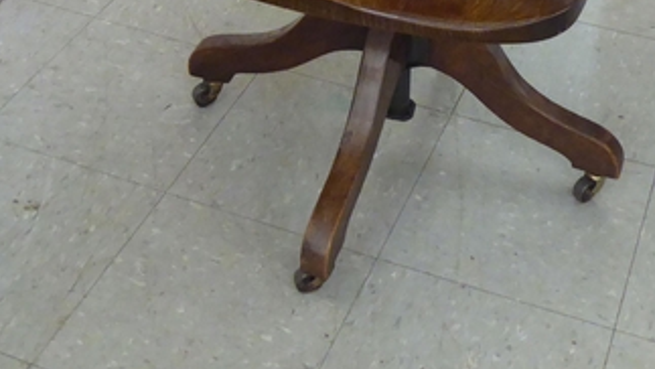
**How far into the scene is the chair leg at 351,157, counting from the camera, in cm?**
195.7 centimeters

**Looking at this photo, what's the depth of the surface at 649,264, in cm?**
198.2 centimeters

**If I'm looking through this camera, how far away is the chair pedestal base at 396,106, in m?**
2.158 meters

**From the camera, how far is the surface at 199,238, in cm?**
200.4 centimeters

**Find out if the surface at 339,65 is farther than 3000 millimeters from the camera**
Nope

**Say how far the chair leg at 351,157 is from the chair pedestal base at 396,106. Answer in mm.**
211 millimeters

